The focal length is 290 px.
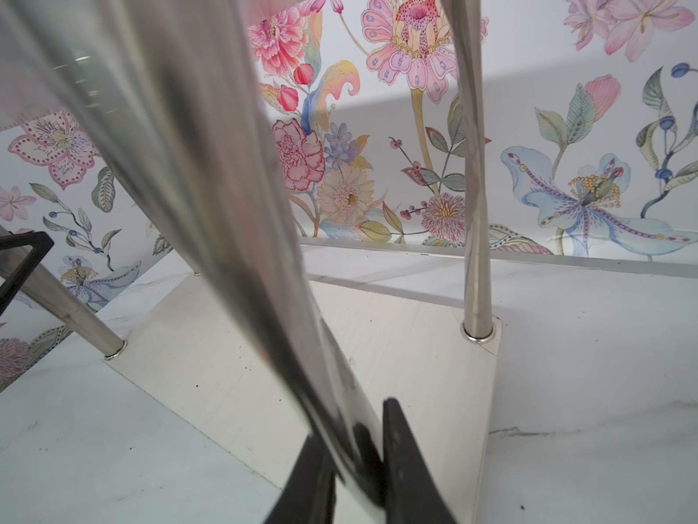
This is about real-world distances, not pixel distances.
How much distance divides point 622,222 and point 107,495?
0.701 metres

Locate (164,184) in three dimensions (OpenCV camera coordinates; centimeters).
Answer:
(-2.5, -1.0, 4.0)

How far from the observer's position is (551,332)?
0.321m

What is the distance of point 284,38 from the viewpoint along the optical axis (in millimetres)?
417

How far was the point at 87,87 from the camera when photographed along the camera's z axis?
0.035 m

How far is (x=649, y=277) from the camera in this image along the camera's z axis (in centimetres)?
32.9

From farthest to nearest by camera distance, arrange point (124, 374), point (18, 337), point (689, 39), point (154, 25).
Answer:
point (18, 337) → point (124, 374) → point (689, 39) → point (154, 25)

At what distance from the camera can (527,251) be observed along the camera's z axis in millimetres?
442

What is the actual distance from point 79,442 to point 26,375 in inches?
11.23

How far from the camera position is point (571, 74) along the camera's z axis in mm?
302

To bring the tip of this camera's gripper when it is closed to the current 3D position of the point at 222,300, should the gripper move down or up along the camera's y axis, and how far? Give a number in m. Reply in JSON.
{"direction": "up", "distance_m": 0.041}

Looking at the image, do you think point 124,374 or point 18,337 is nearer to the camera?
point 124,374

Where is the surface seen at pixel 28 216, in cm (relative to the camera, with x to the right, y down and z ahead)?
(-64.6, -8.5, 60.5)

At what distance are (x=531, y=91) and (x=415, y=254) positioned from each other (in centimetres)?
25.4

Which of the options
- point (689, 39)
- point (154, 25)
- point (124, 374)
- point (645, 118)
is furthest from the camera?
point (124, 374)

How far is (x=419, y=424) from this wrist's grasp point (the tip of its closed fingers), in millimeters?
157

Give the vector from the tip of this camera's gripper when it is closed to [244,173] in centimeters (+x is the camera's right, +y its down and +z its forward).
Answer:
(-2.0, -6.0, -5.1)

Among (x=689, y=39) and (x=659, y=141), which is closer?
(x=689, y=39)

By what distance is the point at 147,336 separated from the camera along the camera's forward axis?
17.71 inches

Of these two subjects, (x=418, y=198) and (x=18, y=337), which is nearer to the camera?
(x=418, y=198)

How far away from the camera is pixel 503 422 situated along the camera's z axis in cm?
27.4

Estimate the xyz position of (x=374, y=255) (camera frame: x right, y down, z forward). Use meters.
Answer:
(0.045, -0.011, 0.516)

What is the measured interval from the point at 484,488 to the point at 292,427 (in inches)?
6.66

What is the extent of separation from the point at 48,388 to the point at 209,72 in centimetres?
73.8

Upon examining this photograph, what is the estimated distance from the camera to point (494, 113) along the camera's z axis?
0.358 meters

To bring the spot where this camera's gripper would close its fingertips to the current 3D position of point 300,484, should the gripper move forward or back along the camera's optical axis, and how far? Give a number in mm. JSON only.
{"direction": "back", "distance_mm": 30}

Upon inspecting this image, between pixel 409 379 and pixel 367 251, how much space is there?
0.331 meters
